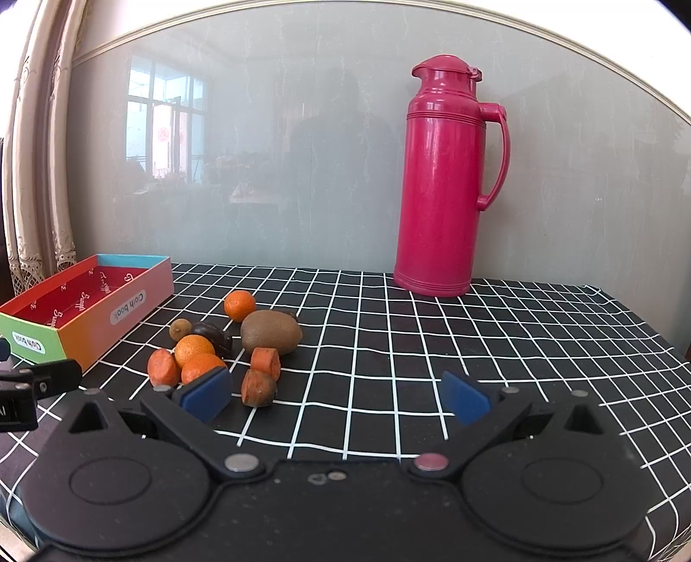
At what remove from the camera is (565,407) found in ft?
0.226

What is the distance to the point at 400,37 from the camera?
444 mm

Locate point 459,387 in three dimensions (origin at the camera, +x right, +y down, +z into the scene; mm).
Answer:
(45, 35, 111)

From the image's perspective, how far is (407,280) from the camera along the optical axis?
1.660 ft

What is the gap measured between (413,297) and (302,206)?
0.870ft

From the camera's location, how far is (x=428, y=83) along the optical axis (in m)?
0.408

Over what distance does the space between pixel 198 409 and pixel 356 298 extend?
38.0 centimetres

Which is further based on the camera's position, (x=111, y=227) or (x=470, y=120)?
(x=111, y=227)

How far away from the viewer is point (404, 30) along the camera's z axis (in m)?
0.437

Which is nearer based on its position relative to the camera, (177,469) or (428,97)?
(177,469)

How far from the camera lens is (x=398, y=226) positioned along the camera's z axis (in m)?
0.579

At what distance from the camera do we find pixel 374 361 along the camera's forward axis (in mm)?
324

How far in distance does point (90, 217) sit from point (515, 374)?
3.014ft

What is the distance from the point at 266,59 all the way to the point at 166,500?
0.655 meters

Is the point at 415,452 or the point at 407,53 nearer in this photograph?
the point at 415,452

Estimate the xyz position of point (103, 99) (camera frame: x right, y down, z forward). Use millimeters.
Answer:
(-560, -464, 504)

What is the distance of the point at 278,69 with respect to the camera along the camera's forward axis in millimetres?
485
